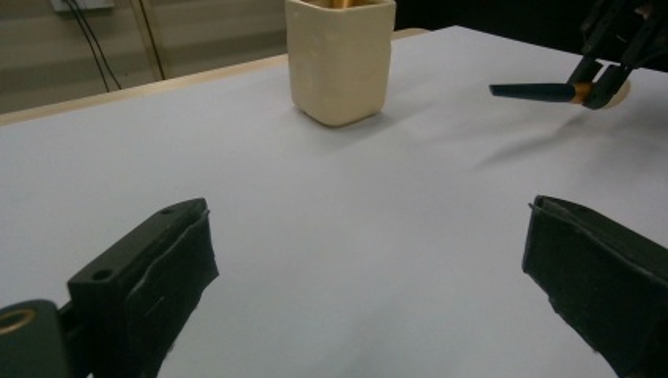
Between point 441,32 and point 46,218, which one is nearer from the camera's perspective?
point 46,218

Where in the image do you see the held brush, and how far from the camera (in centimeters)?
(536, 92), 29.4 centimeters

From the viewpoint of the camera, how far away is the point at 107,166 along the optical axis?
285 mm

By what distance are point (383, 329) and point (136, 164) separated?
24.1cm

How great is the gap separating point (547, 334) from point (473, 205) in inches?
3.96

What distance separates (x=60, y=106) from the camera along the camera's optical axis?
41.8 centimetres

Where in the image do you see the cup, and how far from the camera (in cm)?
[339,60], 29.3 cm

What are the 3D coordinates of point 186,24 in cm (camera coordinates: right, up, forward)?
(-58.4, 65.2, 134.1)

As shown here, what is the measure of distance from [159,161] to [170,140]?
34 millimetres

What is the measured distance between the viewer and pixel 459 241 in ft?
0.735

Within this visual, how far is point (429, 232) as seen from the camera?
0.230 meters

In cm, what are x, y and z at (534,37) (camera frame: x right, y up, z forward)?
(52.4, 39.9, 88.8)

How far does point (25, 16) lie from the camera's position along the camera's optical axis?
103.3 cm

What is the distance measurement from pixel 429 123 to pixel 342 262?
0.204 m

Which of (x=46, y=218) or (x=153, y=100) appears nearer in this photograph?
(x=46, y=218)

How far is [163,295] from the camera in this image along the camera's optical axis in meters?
0.070

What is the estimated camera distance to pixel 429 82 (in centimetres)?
44.3

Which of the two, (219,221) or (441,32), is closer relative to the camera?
(219,221)

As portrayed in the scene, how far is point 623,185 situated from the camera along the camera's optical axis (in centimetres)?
27.5
